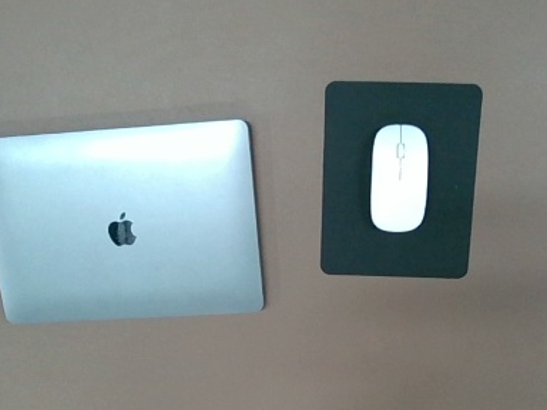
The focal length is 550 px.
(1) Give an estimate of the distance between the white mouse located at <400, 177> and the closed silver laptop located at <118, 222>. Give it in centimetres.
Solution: Around 31.3 cm, point to point.
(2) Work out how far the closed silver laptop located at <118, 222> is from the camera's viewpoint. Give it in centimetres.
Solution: About 62.8 cm.
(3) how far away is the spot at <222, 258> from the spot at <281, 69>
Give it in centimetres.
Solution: Roughly 21.3 cm in a straight line.
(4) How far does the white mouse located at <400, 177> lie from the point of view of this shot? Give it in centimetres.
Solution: 57.6 cm, roughly.
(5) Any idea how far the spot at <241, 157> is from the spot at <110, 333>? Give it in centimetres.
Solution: Looks like 26.2 cm.
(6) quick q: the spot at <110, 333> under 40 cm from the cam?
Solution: no
